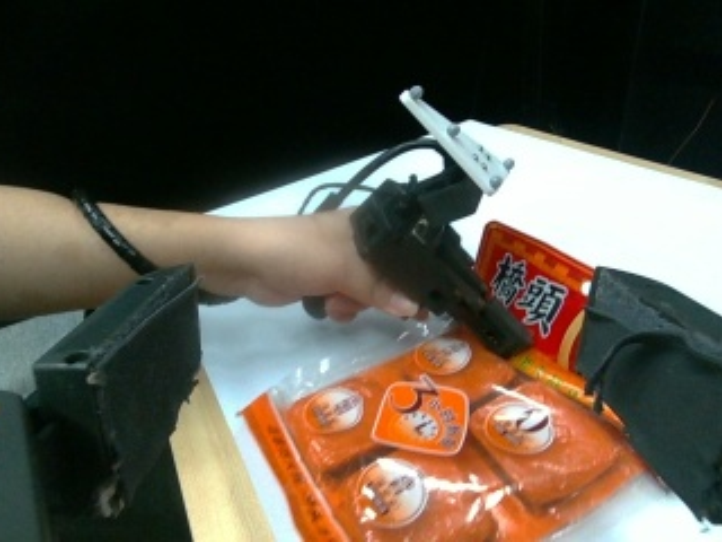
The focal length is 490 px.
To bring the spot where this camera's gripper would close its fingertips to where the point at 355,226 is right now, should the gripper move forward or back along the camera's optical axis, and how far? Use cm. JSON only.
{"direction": "forward", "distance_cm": 19.0}

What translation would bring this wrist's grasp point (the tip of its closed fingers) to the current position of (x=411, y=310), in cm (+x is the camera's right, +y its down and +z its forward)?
(2.8, 1.9, 20.3)

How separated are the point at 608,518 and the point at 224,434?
0.225 m

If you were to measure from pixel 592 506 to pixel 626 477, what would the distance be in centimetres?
2.5

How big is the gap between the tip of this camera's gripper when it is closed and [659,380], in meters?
0.056

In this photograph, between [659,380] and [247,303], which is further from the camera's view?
[247,303]

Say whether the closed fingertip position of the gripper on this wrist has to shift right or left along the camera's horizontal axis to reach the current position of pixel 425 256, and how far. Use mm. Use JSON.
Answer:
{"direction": "right", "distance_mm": 34}

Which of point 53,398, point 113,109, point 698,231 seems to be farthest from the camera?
point 113,109

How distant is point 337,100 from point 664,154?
0.986 meters

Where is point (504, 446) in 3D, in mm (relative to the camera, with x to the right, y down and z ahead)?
(76, 93, 263)

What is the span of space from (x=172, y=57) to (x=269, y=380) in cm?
101.2

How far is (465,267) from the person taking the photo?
316 mm

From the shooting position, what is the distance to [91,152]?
111.4 cm

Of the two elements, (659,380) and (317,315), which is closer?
(659,380)

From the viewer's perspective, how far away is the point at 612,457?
9.95 inches

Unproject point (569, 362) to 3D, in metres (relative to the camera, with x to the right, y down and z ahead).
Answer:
(0.129, 0.057, 0.309)

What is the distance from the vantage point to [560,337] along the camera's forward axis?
314 millimetres

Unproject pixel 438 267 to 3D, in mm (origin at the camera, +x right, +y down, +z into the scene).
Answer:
(47, -2, 299)

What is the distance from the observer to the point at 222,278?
0.324 meters

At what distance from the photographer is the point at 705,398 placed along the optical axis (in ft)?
0.231

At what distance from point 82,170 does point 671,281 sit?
46.67 inches

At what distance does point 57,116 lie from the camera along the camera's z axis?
1.053 meters

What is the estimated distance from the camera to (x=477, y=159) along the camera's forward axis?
0.272m

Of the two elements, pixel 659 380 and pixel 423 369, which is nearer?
pixel 659 380

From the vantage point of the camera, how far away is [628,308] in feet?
0.278

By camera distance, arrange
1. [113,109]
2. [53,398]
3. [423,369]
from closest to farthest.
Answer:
1. [53,398]
2. [423,369]
3. [113,109]

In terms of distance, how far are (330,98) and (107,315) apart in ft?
4.379
